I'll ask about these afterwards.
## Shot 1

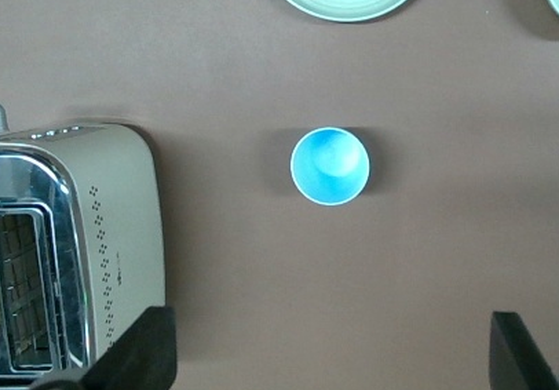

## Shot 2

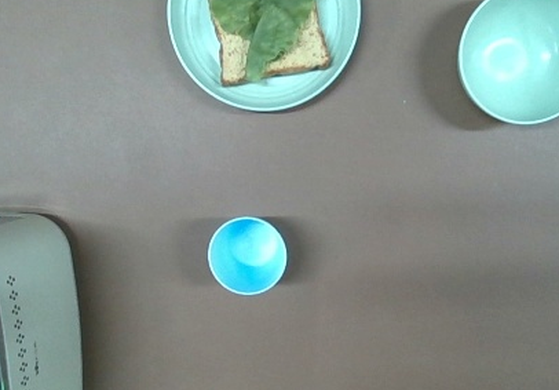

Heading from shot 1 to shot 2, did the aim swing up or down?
Up

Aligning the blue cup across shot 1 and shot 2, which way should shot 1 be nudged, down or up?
Down

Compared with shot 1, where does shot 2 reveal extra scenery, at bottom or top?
Top

